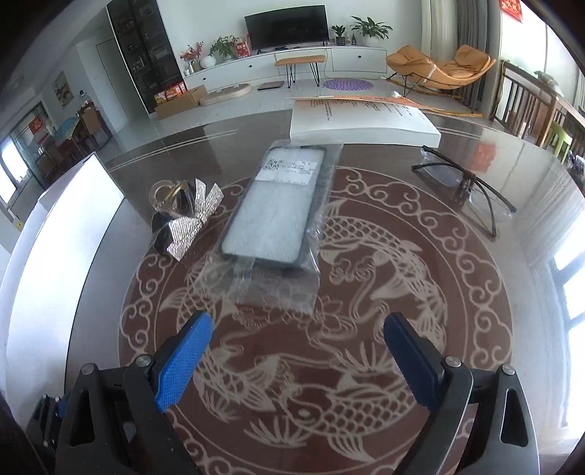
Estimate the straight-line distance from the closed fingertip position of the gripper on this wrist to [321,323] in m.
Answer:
0.031

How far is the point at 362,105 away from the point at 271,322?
322mm

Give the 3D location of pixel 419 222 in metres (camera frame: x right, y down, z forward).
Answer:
(0.113, -0.026, 0.185)

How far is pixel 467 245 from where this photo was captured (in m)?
0.164

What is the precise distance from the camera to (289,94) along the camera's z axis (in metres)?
1.747

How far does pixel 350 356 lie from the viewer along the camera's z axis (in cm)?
13.6

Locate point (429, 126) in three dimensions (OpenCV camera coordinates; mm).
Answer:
(185, -173, 237)

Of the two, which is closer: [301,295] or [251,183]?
[301,295]

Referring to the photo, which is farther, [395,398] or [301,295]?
[301,295]

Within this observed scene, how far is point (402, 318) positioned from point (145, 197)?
34.9 cm

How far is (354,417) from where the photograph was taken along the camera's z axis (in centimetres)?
11.3

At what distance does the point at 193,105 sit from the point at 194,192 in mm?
2734

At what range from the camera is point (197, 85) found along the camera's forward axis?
2067 millimetres

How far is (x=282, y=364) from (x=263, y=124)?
348 mm

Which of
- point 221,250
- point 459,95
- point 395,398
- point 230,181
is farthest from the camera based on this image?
point 459,95

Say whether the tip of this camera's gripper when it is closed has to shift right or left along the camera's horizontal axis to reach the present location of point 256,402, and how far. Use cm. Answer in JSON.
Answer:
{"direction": "left", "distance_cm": 2.8}

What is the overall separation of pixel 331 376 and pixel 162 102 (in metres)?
3.250

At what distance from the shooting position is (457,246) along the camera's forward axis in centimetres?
16.5

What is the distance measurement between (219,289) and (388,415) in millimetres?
161

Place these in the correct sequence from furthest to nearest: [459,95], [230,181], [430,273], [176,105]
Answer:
[176,105] > [459,95] > [230,181] > [430,273]

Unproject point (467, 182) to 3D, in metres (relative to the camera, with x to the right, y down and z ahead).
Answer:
(0.186, -0.075, 0.184)

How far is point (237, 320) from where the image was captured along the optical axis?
16.1 cm

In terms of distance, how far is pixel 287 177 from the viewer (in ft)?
0.726

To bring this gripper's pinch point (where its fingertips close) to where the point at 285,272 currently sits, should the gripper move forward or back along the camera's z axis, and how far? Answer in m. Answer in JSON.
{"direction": "forward", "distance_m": 0.048}

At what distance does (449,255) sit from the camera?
0.163 m

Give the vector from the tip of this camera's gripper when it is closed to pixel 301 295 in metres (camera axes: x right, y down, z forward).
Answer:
(0.003, -0.004, 0.036)

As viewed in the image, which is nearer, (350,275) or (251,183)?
(350,275)
